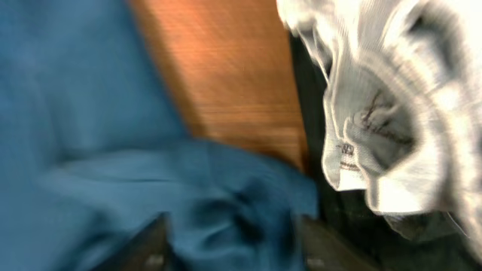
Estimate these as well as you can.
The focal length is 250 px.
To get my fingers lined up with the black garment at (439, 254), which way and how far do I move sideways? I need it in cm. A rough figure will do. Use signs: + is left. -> -11
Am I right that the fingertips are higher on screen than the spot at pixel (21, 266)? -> yes
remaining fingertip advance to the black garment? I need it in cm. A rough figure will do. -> 2
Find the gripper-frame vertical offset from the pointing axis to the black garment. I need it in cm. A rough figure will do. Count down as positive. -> 4
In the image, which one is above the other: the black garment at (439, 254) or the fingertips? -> the fingertips
